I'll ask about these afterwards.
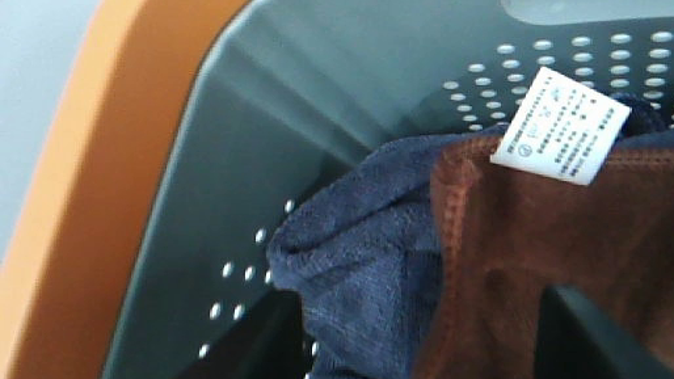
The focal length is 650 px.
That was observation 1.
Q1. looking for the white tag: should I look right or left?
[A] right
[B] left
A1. A

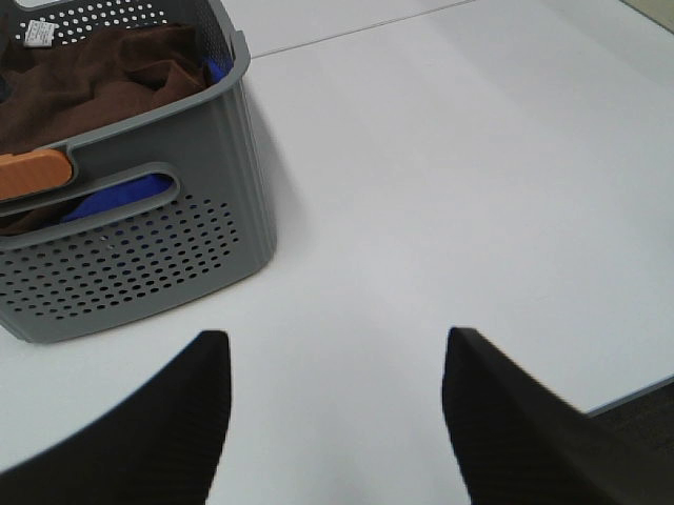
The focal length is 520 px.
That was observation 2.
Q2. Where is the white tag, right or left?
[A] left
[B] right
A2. A

